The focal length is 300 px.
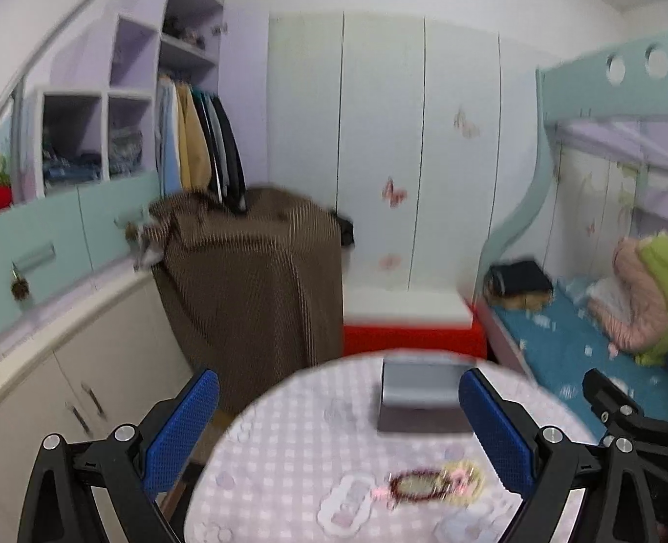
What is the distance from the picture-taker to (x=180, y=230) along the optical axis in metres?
0.817

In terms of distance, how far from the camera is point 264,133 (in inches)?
51.29

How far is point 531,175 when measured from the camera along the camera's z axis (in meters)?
1.252

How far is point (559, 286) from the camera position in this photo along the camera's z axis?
4.592 feet

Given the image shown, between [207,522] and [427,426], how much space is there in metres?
0.306

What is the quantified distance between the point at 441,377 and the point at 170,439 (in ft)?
1.416

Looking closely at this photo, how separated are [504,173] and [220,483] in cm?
160.1

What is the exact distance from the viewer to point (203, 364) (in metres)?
0.958

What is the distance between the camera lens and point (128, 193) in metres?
0.753

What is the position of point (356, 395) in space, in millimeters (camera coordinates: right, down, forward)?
(36, 195, 444)

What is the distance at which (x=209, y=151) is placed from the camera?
106.6 cm

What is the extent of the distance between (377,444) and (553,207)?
157.7 cm

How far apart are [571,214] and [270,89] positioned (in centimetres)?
172.6

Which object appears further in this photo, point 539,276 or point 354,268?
point 354,268

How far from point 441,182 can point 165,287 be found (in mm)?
1263

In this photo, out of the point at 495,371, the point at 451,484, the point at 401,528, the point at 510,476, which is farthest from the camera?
the point at 495,371

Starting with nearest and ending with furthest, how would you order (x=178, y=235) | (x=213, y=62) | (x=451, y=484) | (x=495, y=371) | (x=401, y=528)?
(x=401, y=528) → (x=451, y=484) → (x=495, y=371) → (x=178, y=235) → (x=213, y=62)

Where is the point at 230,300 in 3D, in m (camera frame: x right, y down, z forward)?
(-0.296, 0.082, 0.824)

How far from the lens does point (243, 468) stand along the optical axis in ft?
1.016

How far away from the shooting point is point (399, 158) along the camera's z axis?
52.54 inches

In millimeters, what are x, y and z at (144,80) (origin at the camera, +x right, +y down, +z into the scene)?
(-673, -691, 747)

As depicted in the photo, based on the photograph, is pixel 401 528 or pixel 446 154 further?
pixel 446 154

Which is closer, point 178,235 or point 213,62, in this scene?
point 178,235
